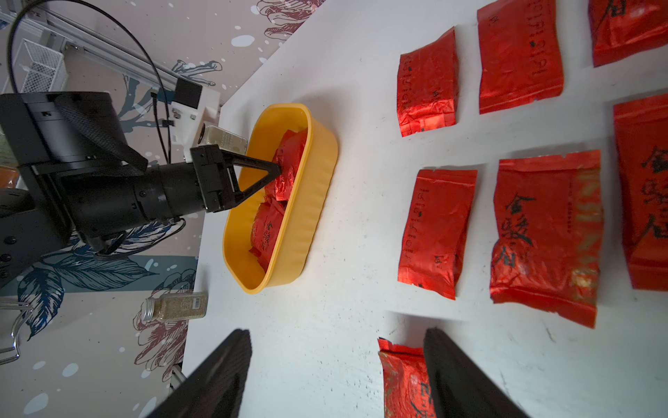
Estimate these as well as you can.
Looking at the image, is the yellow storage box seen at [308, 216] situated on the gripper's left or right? Left.
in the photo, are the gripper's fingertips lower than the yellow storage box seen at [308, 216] Yes.
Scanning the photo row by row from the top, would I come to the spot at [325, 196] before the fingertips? Yes.
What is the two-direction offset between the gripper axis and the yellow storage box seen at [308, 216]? Left by 3.8 cm, down by 6.2 cm.
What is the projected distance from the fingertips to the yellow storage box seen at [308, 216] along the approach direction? 20.9 cm.
